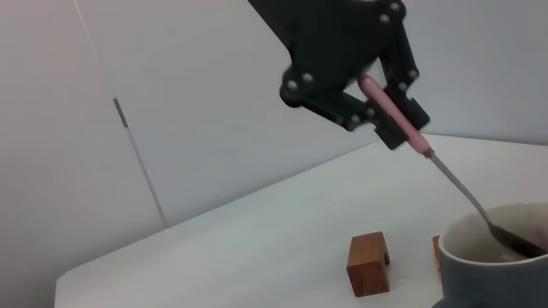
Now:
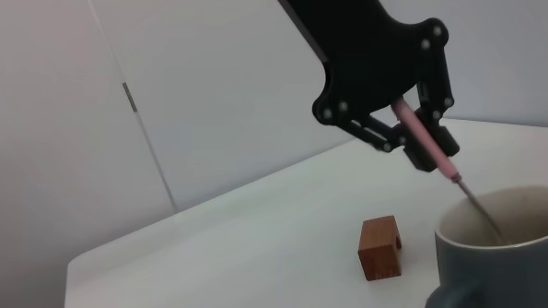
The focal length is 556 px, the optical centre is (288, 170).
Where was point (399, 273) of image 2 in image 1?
[387, 289]
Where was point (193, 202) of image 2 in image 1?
[183, 217]
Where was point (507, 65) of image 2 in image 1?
[493, 83]
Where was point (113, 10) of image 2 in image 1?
[105, 26]
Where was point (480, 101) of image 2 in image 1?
[467, 119]
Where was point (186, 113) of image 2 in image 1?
[177, 129]
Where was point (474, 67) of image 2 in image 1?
[461, 85]
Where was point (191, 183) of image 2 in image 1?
[181, 197]
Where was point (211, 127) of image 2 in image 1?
[202, 142]
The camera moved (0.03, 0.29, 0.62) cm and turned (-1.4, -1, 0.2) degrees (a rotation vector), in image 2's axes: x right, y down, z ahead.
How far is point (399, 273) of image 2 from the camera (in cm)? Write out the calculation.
Same point in image 1: (387, 289)
Lens distortion: small
Corrected for the turn = (387, 289) rotated by (1.4, 1, -0.2) degrees = (397, 275)
Parallax in x = 397 - 399 = -2 px, too small to triangulate
Depth ~ 46.4 cm
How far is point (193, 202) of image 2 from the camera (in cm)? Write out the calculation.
Same point in image 1: (183, 217)
Lens distortion: small
Corrected for the turn = (183, 217) rotated by (1.4, 1, -0.2) degrees = (193, 204)
Parallax in y = 204 - 202 = 2 px, too small to triangulate
Depth ~ 86.3 cm
